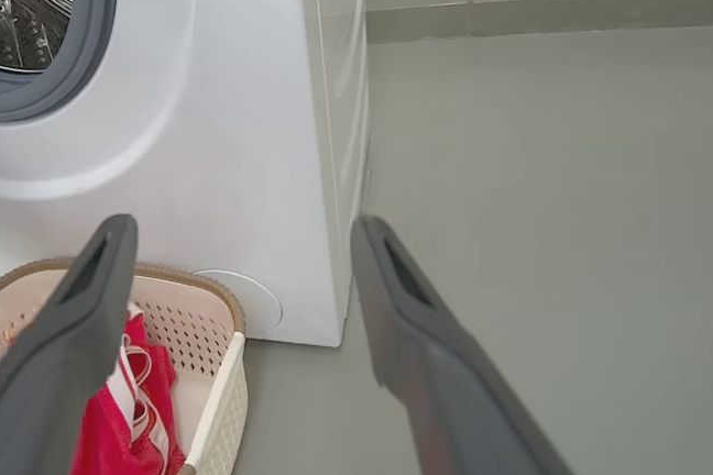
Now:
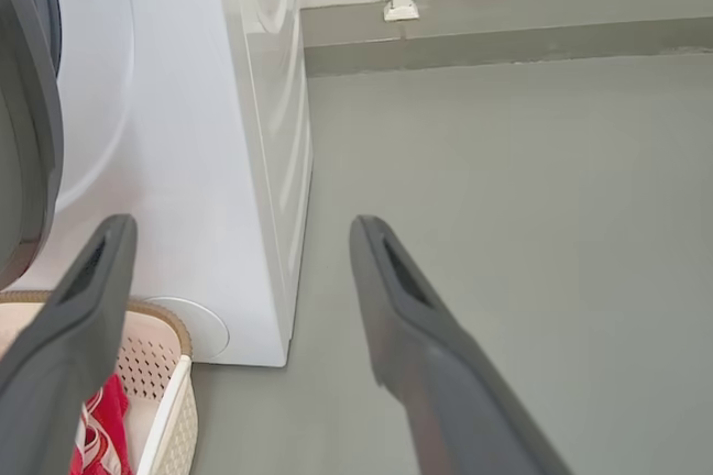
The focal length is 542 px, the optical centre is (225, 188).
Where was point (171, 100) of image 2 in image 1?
[233, 59]
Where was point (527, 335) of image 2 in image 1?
[605, 326]
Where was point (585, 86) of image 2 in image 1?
[672, 57]
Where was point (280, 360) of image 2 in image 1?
[334, 339]
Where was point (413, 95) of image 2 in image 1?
[478, 64]
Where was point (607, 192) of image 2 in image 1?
[697, 174]
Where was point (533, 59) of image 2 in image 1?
[612, 28]
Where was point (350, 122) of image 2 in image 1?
[409, 92]
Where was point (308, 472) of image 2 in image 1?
[363, 458]
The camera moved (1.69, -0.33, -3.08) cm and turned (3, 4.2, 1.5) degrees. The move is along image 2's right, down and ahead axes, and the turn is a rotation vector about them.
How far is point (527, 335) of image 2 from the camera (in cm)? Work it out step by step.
Match in image 1: (605, 326)
Lens distortion: too large to triangulate
Estimated depth ≈ 60.1 cm
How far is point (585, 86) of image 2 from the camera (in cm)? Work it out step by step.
Match in image 1: (672, 57)
Lens distortion: too large to triangulate
Estimated depth ≈ 101.5 cm
